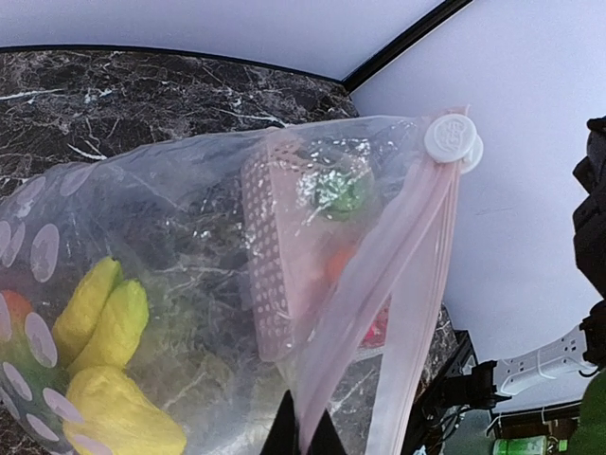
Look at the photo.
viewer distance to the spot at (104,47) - 374 millimetres
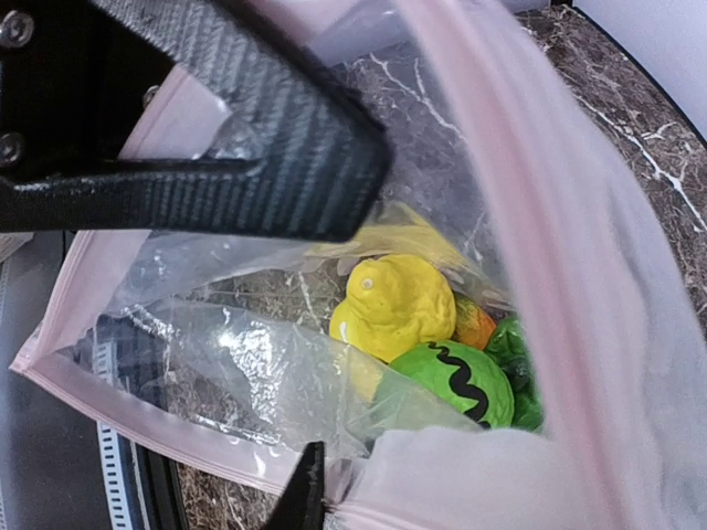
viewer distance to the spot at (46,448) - 391 millimetres
